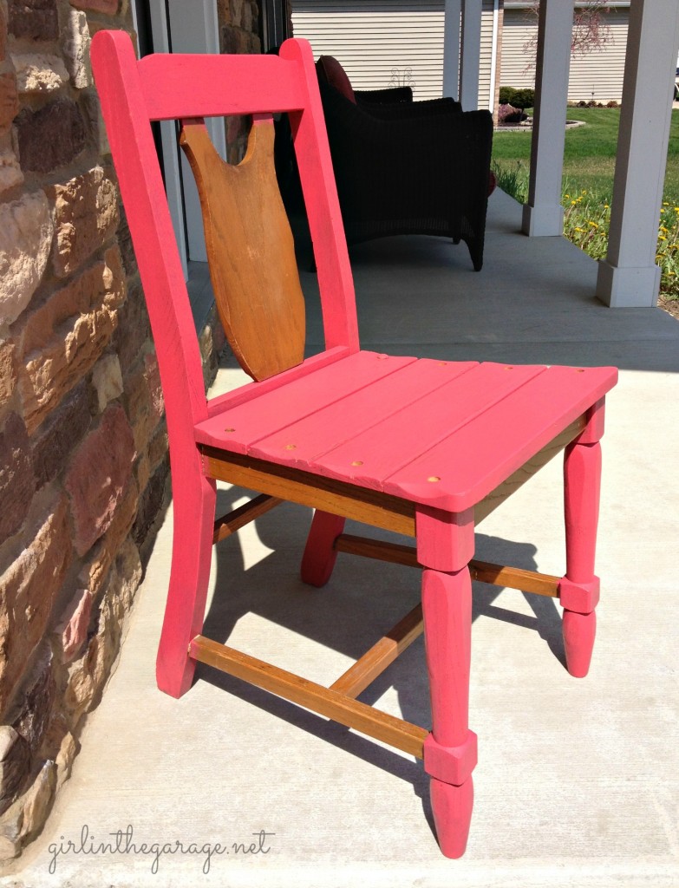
Prompt: What is the longest measurement of the turned front leg located at (449, 671)? Round it. Reply in plain English.
Response: I'd put the turned front leg located at (449, 671) at 0.4 m.

Prompt: Say how far the chair seat located at (408, 422) is from the chair backrest located at (226, 205). Round it. Reply in plain English.
Response: Best guess: 0.4 m.

Prompt: What's the end-to-end length of the chair backrest located at (226, 205)? Round it. Reply in plain English.
Response: Around 0.4 m long.

Prompt: Where along the depth axis is the turned front leg located at (449, 671), counting from the camera? Round it. Reply in plain English.
Response: Depth: 1.6 m.

Prompt: Does the turned front leg located at (449, 671) have a width larger than 0.02 m? (yes/no)
Response: yes

